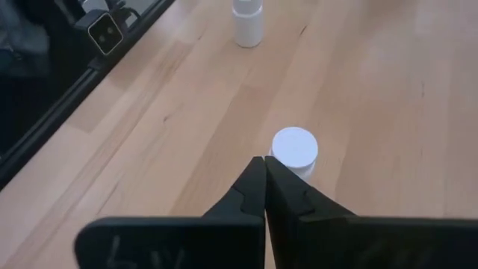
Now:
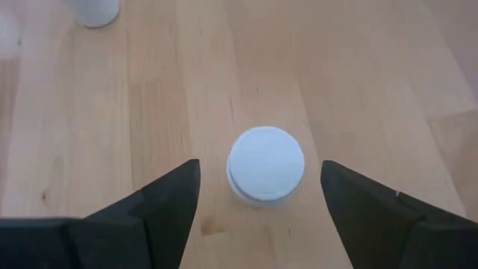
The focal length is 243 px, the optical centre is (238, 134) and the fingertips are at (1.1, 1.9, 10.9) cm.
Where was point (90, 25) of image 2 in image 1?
[239, 44]
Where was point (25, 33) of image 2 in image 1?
[204, 35]
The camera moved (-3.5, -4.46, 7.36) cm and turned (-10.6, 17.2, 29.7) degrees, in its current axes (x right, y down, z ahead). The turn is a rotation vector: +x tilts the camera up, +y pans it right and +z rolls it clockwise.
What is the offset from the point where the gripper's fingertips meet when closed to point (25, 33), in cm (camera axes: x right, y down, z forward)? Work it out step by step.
Match in image 1: (204, 35)
Lens distortion: small, but there's too little parallax to triangulate reliably
Depth ≈ 22.0 cm
Right of the camera ≈ -19.5 cm
Down from the camera ≈ -9.3 cm
Offset = (right, down, depth) − fingertips = (-19.5, -9.3, 22.0) − (1.1, 1.9, 10.9) = (-20.6, -11.2, 11.1) cm
Between the fingers? no
